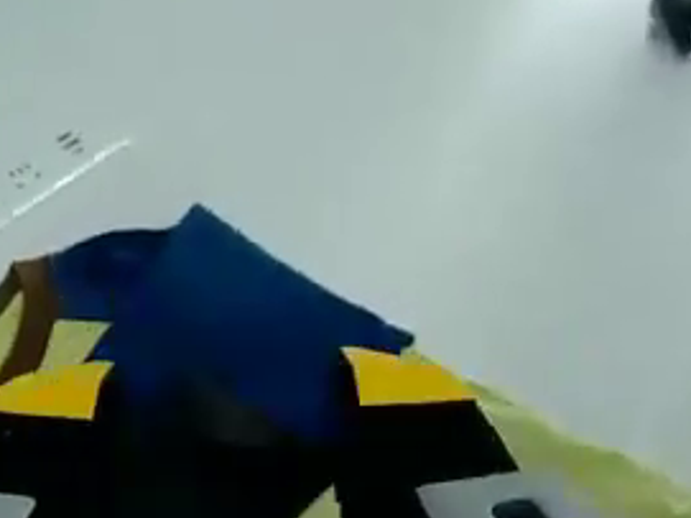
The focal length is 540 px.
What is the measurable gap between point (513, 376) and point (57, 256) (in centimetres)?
26.6

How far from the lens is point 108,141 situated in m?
0.343

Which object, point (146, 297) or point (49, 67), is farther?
point (49, 67)

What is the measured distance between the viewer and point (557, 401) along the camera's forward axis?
0.932ft

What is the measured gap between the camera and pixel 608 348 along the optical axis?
0.307 m

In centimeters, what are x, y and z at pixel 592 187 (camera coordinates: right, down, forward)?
(19.2, -4.2, 38.5)

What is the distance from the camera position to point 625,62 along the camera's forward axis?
50.7 centimetres

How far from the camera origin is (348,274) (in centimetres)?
31.4

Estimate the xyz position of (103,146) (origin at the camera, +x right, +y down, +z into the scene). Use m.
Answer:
(-0.166, -0.074, 0.340)

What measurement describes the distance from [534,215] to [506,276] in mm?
59

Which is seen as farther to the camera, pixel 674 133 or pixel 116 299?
pixel 674 133

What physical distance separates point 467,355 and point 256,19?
352mm

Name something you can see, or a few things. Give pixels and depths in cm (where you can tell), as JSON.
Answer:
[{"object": "large white table", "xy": [401, 98], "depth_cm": 41.4}, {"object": "garment", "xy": [197, 312], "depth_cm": 27.1}, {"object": "template", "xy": [582, 491]}]

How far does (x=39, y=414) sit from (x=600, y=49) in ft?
1.955

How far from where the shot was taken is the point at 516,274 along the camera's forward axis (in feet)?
1.083

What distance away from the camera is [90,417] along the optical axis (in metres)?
0.086

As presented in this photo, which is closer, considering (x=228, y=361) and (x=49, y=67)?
(x=228, y=361)

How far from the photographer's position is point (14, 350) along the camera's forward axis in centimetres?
24.3
